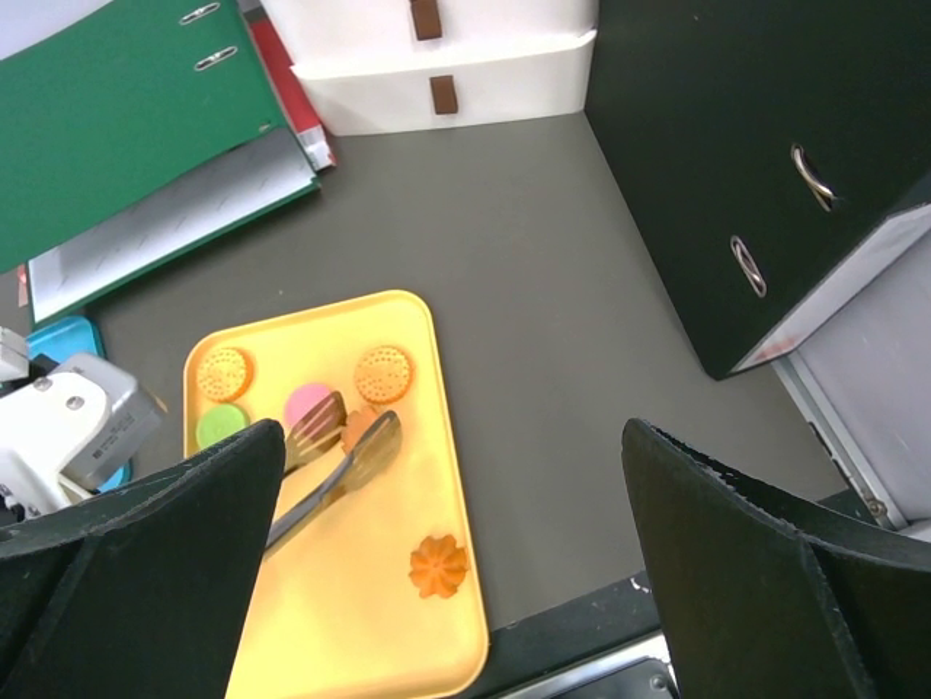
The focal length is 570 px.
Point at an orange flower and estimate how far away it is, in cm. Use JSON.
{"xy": [438, 564], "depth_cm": 40.5}
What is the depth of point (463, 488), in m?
0.433
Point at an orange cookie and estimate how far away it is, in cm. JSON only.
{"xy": [386, 367], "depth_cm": 46.8}
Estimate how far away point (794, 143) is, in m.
0.267
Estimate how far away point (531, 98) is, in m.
0.519
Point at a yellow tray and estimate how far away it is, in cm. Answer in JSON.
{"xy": [341, 625], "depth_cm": 41.1}
